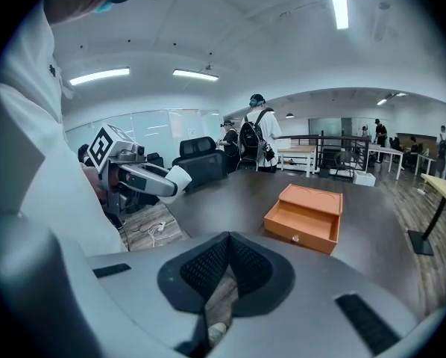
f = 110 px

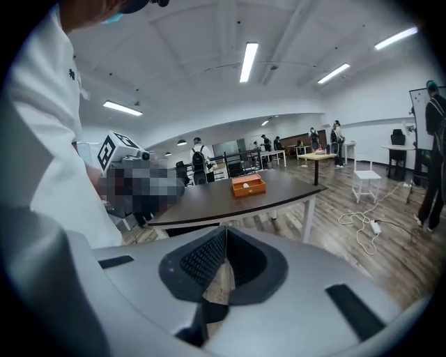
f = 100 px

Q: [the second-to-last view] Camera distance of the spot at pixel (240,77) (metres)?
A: About 3.091 m.
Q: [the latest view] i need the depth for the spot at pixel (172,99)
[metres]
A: About 3.065 m.
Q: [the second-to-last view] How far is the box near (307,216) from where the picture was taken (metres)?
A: About 0.388 m.
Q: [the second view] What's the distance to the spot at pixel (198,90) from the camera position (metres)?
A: About 3.003 m.
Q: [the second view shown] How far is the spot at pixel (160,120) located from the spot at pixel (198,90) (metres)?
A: About 1.831 m.
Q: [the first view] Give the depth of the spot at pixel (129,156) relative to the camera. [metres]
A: About 0.164 m.
